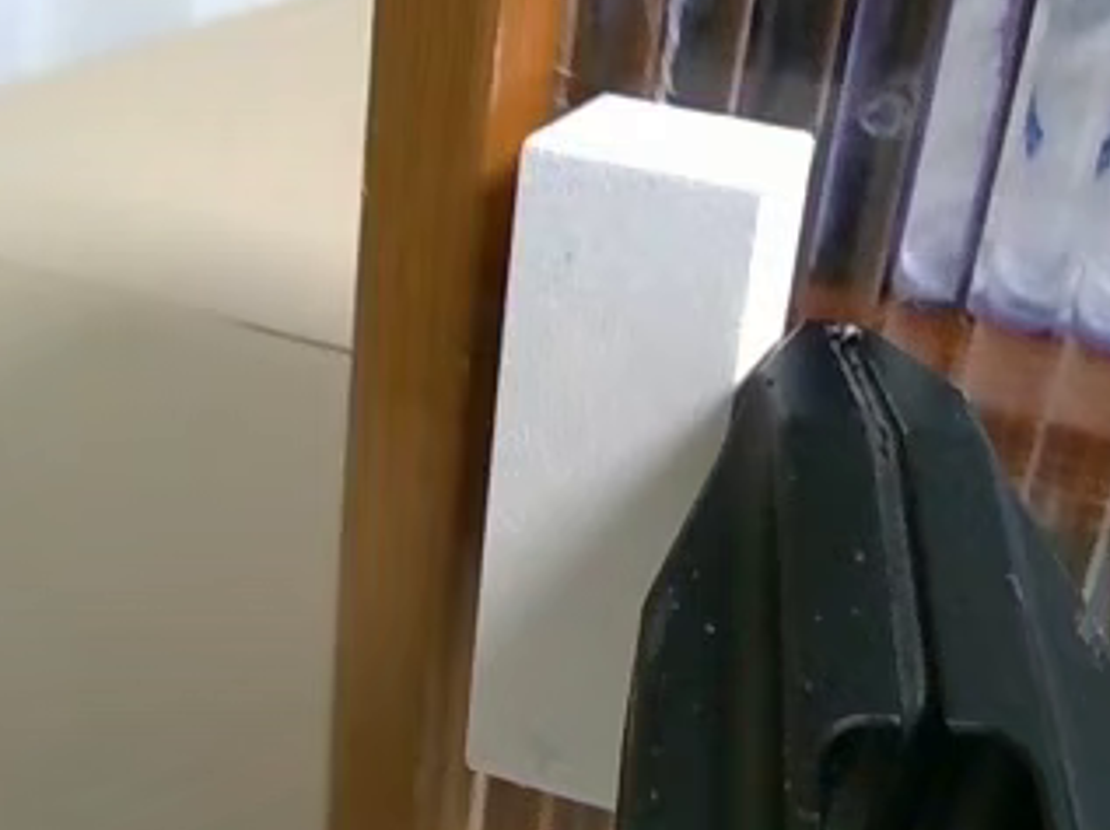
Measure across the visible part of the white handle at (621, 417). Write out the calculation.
Real size: about 5.5 cm
Edges: (557, 793), (674, 107)
Apparent size = sqrt((674 - 557)^2 + (793 - 107)^2) = 696 px
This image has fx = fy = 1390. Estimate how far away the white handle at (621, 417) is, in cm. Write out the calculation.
Depth = focal length * real size / apparent size = 1390 * 5.5 / 696 = 11.0 cm
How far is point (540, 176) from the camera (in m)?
0.100
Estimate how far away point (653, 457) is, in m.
0.101
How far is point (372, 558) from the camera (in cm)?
11.2
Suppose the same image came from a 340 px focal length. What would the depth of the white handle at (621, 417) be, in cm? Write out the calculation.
Depth = focal length * real size / apparent size = 340 * 5.5 / 696 = 2.7 cm
